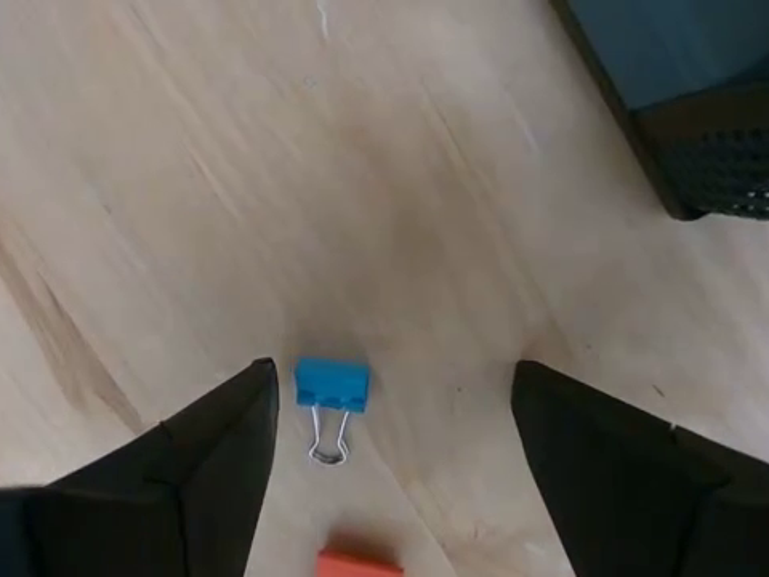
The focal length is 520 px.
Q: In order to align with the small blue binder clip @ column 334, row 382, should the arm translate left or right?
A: To reach the small blue binder clip @ column 334, row 382, the hand has to go left.
